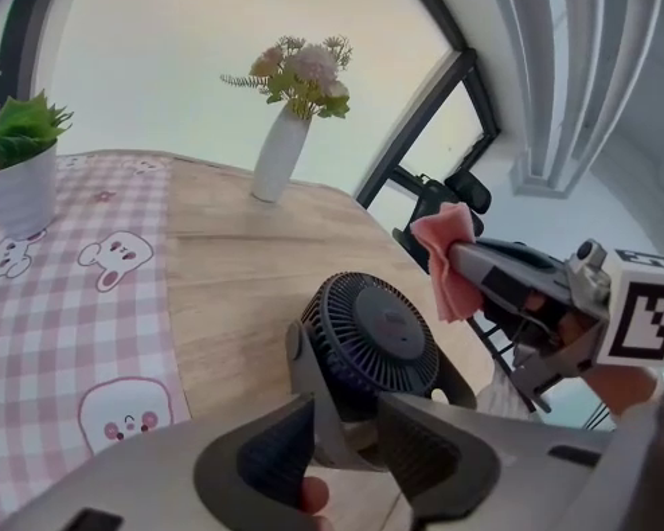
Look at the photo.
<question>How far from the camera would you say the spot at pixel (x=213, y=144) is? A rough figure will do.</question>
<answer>74cm</answer>
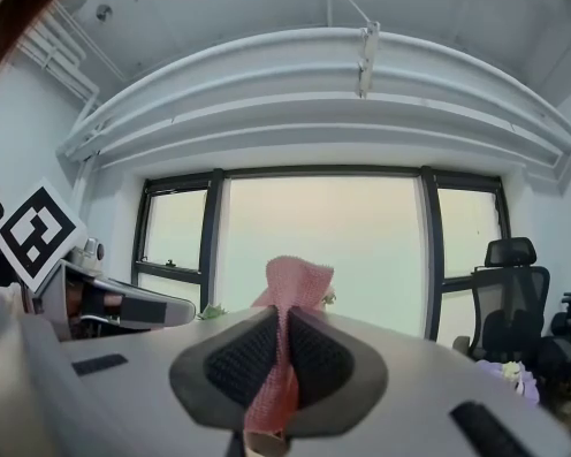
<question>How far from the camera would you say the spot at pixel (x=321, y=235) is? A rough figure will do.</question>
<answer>125cm</answer>
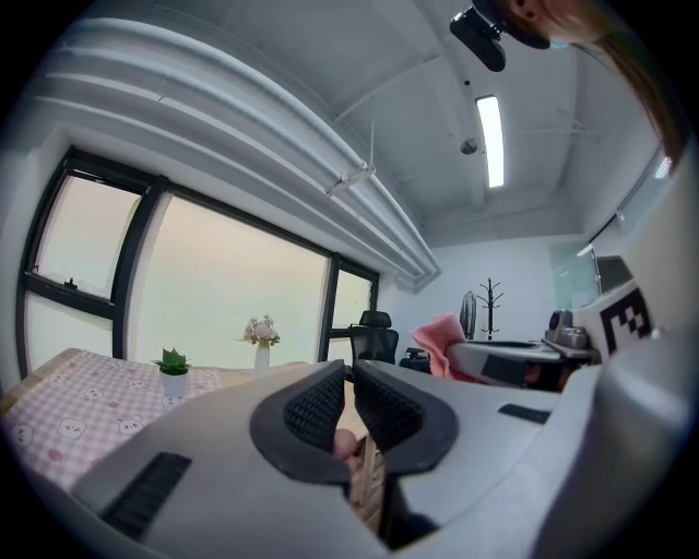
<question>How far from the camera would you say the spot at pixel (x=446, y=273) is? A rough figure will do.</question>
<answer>273cm</answer>
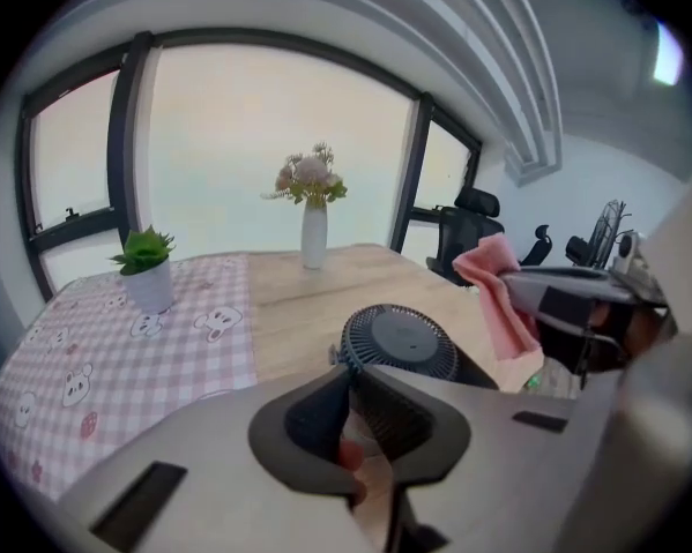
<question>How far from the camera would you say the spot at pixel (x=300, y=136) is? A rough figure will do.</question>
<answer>78cm</answer>
